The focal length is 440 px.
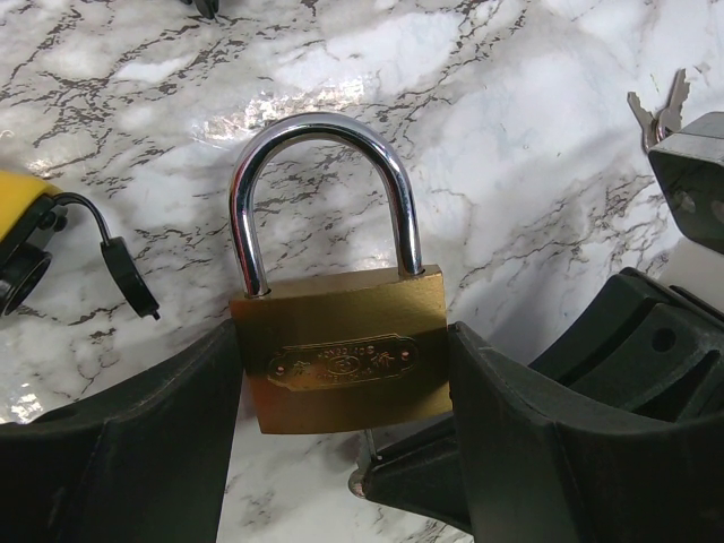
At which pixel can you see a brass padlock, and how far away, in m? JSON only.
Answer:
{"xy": [338, 361], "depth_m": 0.139}

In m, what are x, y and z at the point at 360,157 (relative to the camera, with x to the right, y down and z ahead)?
(-0.002, -0.044, 0.162)

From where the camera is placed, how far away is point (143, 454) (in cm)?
7.7

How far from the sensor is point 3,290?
0.102 meters

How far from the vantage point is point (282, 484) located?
0.171m

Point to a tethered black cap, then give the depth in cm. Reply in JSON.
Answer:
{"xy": [125, 277], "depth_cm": 11.1}

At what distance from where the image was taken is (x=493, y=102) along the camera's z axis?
0.602 feet

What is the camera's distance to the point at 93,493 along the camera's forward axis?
0.063m

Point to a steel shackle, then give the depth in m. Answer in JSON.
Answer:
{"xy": [322, 123], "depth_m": 0.120}

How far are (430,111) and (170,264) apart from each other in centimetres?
11.0

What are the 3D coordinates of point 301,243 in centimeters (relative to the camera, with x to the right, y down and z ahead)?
(-2.3, -1.2, 15.8)

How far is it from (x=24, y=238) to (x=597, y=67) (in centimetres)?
23.3

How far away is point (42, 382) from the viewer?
130mm

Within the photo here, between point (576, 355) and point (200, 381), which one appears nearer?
point (200, 381)

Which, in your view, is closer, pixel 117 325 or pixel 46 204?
pixel 46 204

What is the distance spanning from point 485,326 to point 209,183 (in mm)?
133

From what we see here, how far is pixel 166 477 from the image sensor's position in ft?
0.283

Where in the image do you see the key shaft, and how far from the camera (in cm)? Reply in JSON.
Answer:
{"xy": [371, 448], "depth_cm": 16.9}

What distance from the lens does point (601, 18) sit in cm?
20.2

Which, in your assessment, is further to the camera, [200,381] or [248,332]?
[248,332]

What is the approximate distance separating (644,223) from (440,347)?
17.1 cm
